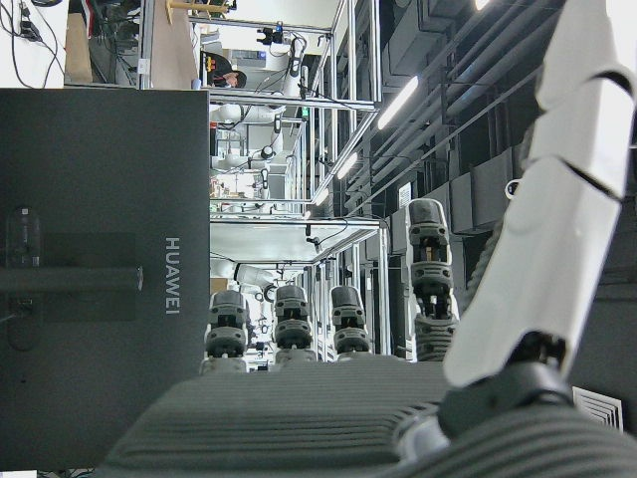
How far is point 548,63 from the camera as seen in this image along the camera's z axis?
12.7 cm

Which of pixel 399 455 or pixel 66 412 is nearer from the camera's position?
pixel 399 455

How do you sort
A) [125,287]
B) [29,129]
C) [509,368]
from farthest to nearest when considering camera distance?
[29,129] → [125,287] → [509,368]

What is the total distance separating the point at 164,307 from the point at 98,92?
319mm

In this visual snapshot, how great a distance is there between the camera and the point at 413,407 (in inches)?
3.65

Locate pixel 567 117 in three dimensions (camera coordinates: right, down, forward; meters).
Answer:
(0.045, -0.022, 0.083)

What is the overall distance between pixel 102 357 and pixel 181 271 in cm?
16.1

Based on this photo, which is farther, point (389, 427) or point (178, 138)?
point (178, 138)

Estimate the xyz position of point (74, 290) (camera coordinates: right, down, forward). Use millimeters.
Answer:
(-304, 60, 570)

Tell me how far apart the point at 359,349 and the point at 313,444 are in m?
0.176

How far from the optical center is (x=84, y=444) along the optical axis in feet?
2.106

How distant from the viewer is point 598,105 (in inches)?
3.14

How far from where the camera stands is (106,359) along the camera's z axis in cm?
64.6

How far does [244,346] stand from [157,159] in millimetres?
506

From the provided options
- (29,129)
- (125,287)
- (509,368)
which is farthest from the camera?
(29,129)

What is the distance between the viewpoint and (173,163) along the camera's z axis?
0.660m

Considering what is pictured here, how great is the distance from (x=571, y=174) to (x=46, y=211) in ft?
2.299

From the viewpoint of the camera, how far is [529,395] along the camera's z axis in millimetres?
71

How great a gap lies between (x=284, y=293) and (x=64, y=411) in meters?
0.551

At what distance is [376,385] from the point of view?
0.335 feet

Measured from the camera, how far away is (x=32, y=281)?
0.559 meters

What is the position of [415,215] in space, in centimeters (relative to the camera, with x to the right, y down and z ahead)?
(4.7, -1.3, 22.8)
